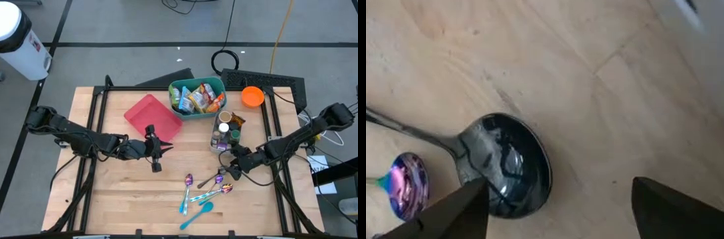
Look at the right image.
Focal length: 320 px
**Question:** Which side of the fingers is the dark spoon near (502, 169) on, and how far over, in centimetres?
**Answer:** 2.0 cm to the left

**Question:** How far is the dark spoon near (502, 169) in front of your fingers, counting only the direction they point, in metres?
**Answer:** about 0.013 m

